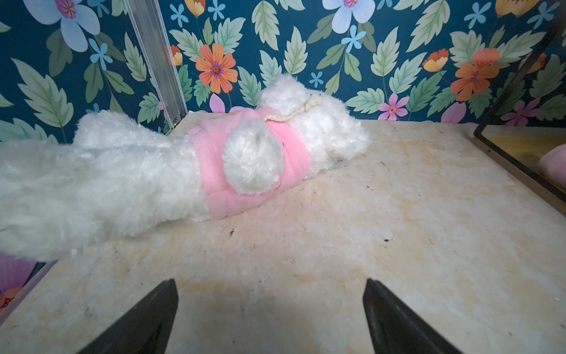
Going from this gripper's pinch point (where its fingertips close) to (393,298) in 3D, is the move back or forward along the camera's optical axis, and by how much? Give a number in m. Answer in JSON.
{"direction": "back", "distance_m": 0.017}

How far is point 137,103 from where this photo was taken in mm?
374

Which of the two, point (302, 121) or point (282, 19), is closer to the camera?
point (302, 121)

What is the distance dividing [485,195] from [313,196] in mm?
222

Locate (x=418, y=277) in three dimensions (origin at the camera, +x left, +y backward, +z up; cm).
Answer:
(-13.4, -18.3, -8.6)

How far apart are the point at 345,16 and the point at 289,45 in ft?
0.33

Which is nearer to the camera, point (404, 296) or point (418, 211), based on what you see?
point (404, 296)

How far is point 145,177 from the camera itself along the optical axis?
146mm

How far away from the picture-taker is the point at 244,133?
0.558 feet

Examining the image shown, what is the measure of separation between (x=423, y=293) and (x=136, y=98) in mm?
496

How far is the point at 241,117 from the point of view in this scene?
0.655 feet

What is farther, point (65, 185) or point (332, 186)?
point (332, 186)

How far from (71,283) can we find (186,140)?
164mm

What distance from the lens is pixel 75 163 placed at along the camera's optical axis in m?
0.12

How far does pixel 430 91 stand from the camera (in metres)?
0.39

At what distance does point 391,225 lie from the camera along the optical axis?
0.734 feet

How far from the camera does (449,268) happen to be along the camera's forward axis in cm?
18.9

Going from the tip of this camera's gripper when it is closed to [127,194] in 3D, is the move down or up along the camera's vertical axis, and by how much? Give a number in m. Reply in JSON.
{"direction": "up", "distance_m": 0.040}

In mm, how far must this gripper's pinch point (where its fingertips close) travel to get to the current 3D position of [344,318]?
103

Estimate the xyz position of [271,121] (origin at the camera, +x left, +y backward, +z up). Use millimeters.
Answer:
(2, -210, 57)

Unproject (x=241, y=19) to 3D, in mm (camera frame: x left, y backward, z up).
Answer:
(54, -336, 253)

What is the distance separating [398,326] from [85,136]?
282 millimetres

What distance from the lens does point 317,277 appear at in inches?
7.24

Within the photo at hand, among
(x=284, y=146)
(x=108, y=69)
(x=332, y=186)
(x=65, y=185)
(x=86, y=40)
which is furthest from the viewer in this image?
(x=108, y=69)

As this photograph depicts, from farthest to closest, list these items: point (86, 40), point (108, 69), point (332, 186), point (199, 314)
point (108, 69)
point (86, 40)
point (332, 186)
point (199, 314)

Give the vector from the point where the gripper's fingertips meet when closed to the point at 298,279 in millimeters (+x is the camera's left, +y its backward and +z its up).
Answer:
(-23, -87, -37)

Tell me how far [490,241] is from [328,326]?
19.9 cm
